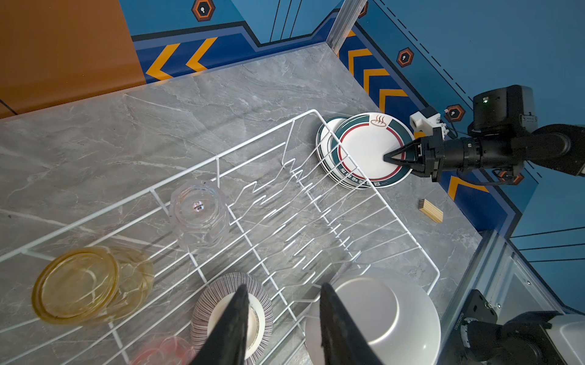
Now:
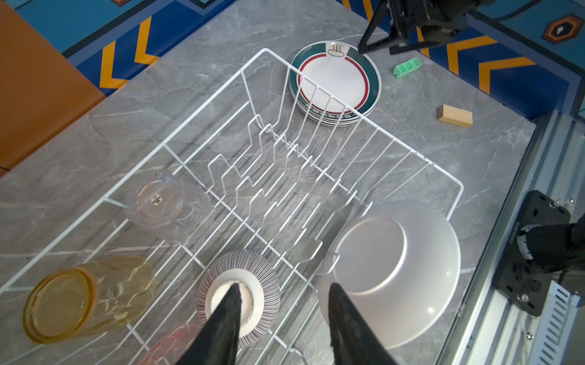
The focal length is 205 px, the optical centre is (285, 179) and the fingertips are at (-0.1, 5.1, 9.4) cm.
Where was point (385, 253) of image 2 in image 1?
[377, 314]
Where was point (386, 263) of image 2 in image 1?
[378, 323]
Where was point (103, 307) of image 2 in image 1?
[118, 297]
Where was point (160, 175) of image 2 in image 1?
[207, 185]
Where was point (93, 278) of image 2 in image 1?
[118, 265]
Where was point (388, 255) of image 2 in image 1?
[380, 316]
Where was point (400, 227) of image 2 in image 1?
[393, 295]
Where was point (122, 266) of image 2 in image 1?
[136, 258]
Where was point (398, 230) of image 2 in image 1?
[391, 296]
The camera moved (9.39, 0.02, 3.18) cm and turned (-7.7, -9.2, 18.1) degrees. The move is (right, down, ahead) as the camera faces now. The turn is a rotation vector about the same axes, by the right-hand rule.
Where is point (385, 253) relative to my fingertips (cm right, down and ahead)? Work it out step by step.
Same point in image 1: (377, 314)
Lens distortion: small
Corrected for the turn = (377, 314) rotated by (7.7, 9.2, -18.1) degrees = (447, 249)
Shift in x = 447 - 385 = 62 px
Pixels from centre = 447 - 285 = 162 px
Depth = (focal length × move right - pixels from centre × move ahead) / shift = (205 × 9.39 - 162 × 3.18) / 62 = (1924.95 - 515.16) / 62 = 1409.79 / 62 = 22.7 cm
Right of the camera ≈ 11.1 cm
Down from the camera ≈ 7.7 cm
Offset = (right, down, depth) - fingertips = (11.1, 7.7, 22.7) - (-0.1, 5.1, 9.4) = (11.2, 2.6, 13.3) cm
Between the fingers? no
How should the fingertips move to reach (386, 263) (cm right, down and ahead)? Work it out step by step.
Same point in image 1: (378, 323)
Lens distortion: small
Corrected for the turn = (378, 323) rotated by (7.7, 9.2, -18.1) degrees = (451, 257)
Shift in x = 451 - 386 = 65 px
Pixels from centre = 451 - 285 = 166 px
Depth = (focal length × move right - pixels from centre × move ahead) / shift = (205 × 9.39 - 166 × 3.18) / 65 = (1924.95 - 527.88) / 65 = 1397.07 / 65 = 21.5 cm
Right of the camera ≈ 10.6 cm
Down from the camera ≈ 8.2 cm
Offset = (right, down, depth) - fingertips = (10.6, 8.2, 21.5) - (-0.1, 5.1, 9.4) = (10.7, 3.1, 12.1) cm
Between the fingers? no
